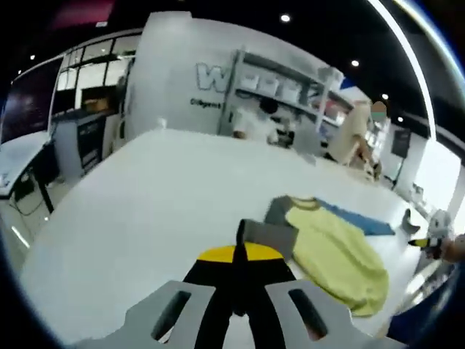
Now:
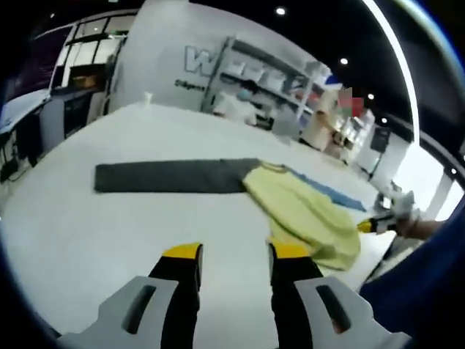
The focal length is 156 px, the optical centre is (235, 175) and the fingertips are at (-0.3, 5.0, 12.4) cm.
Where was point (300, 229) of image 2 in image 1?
[337, 285]
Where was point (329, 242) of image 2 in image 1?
[363, 293]
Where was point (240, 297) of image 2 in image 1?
out of view
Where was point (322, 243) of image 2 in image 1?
[357, 298]
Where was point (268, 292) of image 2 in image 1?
out of view
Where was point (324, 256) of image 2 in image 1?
[356, 308]
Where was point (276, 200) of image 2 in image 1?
[312, 251]
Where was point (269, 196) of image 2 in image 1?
[306, 248]
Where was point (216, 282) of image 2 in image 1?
out of view
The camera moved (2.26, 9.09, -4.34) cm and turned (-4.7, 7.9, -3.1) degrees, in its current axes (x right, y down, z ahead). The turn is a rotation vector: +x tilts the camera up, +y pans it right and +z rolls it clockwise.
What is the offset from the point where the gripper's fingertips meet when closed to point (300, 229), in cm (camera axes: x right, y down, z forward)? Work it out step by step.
Same point in image 1: (337, 285)
Lens distortion: too large to triangulate
Estimated depth ≈ 27.9 cm
Right of the camera ≈ 12.9 cm
Down from the camera ≈ 10.6 cm
Offset = (right, down, depth) − fingertips = (12.9, 10.6, 27.9) − (-0.3, 5.0, 12.4) = (13.2, 5.6, 15.5) cm
Would the fingertips close on that exact spot? no
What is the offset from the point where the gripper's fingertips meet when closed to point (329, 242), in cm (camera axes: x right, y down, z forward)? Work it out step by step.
Same point in image 1: (363, 293)
Lens distortion: too large to triangulate
Estimated depth ≈ 22.9 cm
Right of the camera ≈ 17.0 cm
Down from the camera ≈ 12.2 cm
Offset = (right, down, depth) − fingertips = (17.0, 12.2, 22.9) − (-0.3, 5.0, 12.4) = (17.3, 7.2, 10.5) cm
Would the fingertips close on that exact spot? no
